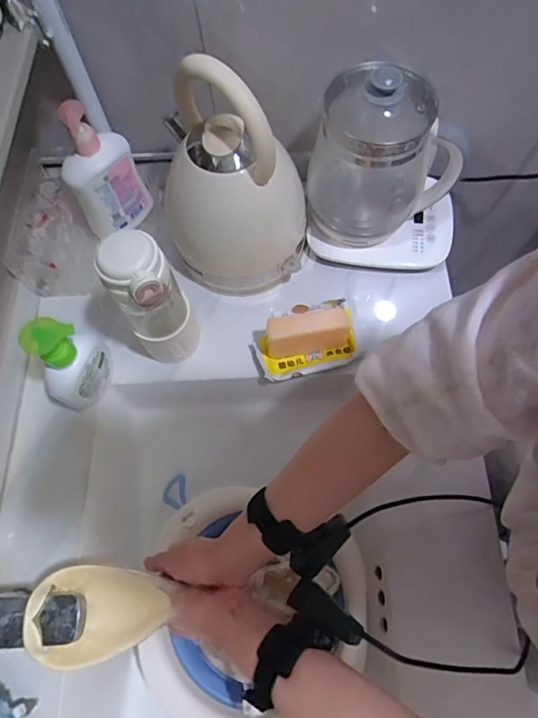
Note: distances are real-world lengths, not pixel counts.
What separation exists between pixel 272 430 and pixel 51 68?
0.57 m

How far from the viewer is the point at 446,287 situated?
2.287 ft

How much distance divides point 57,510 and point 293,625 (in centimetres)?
33.6

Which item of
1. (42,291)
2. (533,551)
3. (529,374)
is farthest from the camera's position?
(42,291)

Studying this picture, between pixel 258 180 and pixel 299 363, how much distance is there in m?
0.24

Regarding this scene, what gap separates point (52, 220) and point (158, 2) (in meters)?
0.29

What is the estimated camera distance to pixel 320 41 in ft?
2.02

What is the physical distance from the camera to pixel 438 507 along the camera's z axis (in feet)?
1.79

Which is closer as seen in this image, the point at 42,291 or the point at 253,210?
the point at 253,210

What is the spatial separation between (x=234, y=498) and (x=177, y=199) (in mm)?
392

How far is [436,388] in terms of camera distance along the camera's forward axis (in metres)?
0.33

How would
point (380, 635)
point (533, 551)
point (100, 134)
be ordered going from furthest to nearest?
point (100, 134) → point (380, 635) → point (533, 551)

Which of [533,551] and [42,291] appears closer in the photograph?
[533,551]

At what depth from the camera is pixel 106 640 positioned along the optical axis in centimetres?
43.6

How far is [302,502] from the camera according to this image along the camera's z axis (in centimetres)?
43.3

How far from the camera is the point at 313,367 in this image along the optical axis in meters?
0.60

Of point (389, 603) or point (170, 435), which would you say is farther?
point (170, 435)

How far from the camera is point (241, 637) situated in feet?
1.38

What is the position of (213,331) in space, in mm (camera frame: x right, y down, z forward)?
(-84, -43, 704)

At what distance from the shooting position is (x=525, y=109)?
2.439ft

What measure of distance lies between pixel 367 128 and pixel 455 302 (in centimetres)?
34.1

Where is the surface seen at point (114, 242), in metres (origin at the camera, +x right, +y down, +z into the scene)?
(-0.152, -0.115, 0.453)

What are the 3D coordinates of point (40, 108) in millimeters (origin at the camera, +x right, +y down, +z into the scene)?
(-318, -347, 637)
